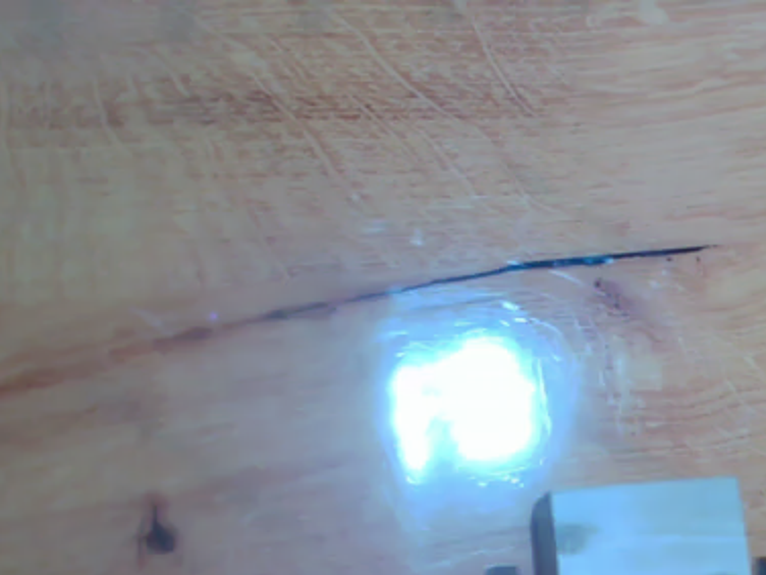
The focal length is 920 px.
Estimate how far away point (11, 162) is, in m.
0.305
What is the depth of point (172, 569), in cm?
28.6
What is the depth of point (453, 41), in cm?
31.6
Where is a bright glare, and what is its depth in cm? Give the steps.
Pixel: (463, 394)
Edges: (393, 413), (536, 395)
Size in pixels = √((536 - 393)² + (413 - 395)²) = 144 px
Real size ≈ 4.7 cm
Depth = focal length × real size / size in pixels = 920 × 4.7 / 144 = 30.0 cm
